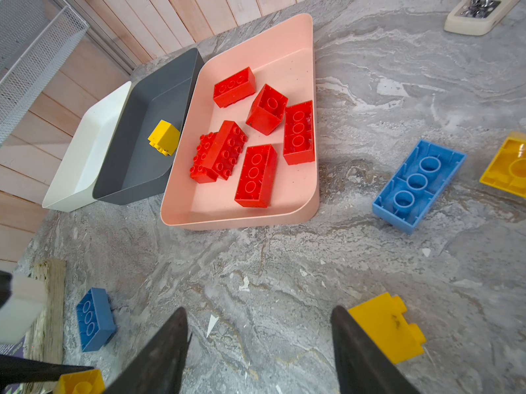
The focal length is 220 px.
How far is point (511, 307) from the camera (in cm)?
13.4
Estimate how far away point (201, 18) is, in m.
0.51
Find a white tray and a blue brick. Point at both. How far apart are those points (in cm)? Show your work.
White tray: pixel (68, 184), depth: about 49.4 cm
Blue brick: pixel (97, 327), depth: about 26.3 cm
Offset across the image: about 28.8 cm
Depth offset = 49.4 - 26.3 = 23.1 cm
Total distance = sqrt(offset across the image^2 + depth offset^2) = sqrt(28.8^2 + 23.1^2) = 36.9 cm
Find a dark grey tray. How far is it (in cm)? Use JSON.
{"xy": [134, 173], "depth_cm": 40.3}
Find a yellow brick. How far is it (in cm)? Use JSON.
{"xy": [165, 136], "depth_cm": 34.9}
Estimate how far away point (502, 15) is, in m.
0.20
